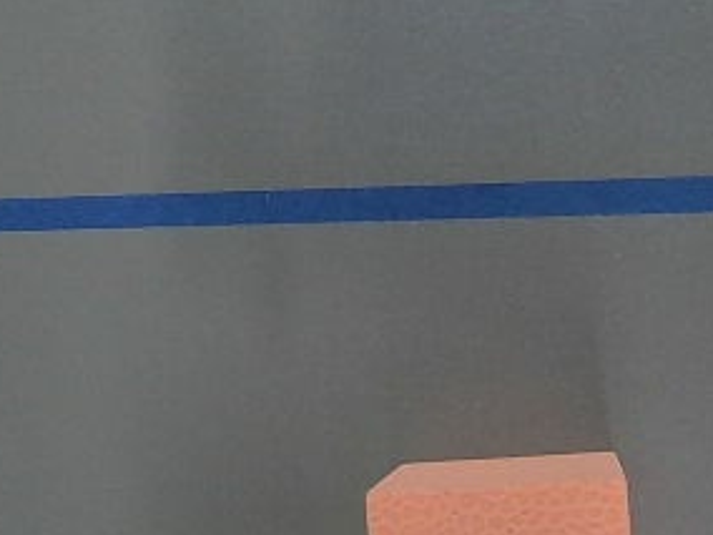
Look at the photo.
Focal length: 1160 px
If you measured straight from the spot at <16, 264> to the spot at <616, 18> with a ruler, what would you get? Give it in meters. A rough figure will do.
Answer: 0.19
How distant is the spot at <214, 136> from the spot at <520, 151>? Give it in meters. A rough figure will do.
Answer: 0.09
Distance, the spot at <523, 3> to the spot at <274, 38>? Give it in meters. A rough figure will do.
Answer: 0.07
